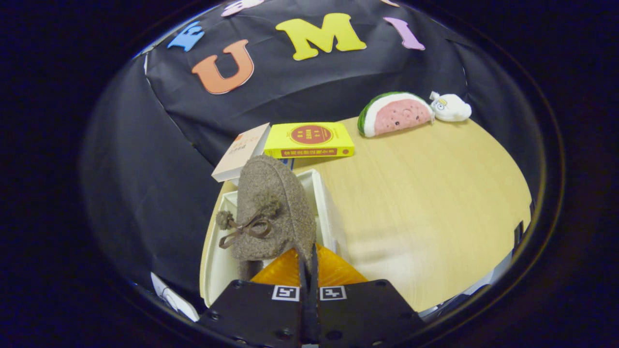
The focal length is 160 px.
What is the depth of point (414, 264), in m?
0.20
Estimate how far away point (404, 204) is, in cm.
30.9
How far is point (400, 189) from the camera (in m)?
0.34
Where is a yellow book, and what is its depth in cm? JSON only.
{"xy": [310, 139], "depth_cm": 46.7}
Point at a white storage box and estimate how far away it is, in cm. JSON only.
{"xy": [220, 268], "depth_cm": 16.8}
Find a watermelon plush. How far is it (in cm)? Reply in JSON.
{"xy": [396, 111], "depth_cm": 41.6}
